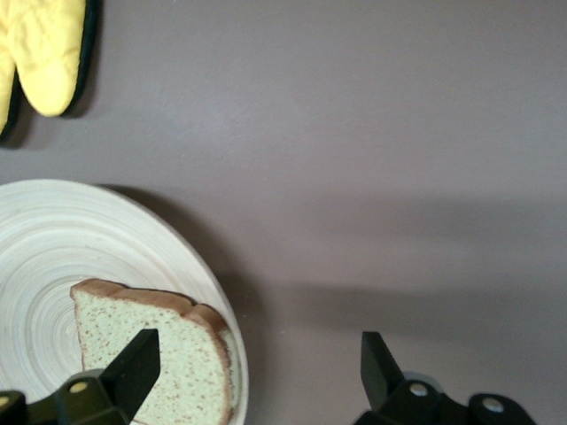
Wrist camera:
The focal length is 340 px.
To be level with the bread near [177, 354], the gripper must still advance 73 mm.
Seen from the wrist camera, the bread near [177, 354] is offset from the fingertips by 65 mm to the left.
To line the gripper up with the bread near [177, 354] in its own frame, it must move 49 mm down.
